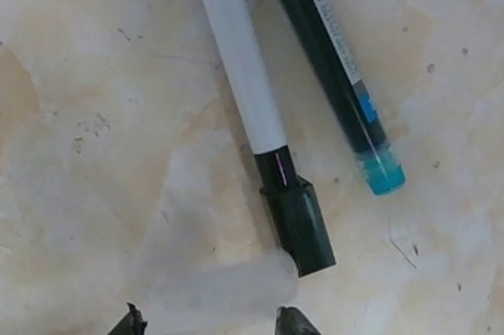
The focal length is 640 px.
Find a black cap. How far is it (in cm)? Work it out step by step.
Position in the image: (293, 204)
Edge pixels: (286, 188), (314, 270)
Apparent size = √((314 − 286)² + (270 − 188)²) = 87 px
Actual size ≈ 2.3 cm
Depth = focal length × actual size ÷ apparent size = 640 × 2.3 ÷ 87 = 16.9 cm
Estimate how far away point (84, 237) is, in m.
0.165
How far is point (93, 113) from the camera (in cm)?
15.7
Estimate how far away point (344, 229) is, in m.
0.175
